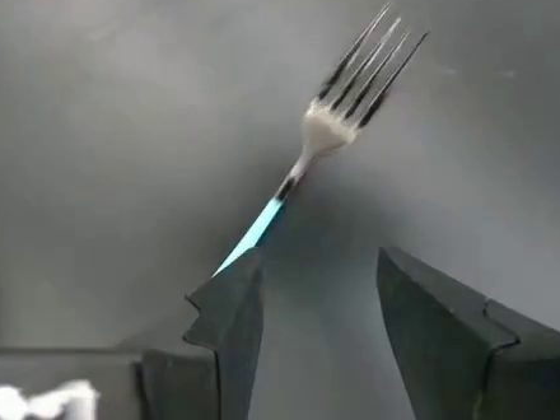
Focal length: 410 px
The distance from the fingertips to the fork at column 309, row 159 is 0.057 m.
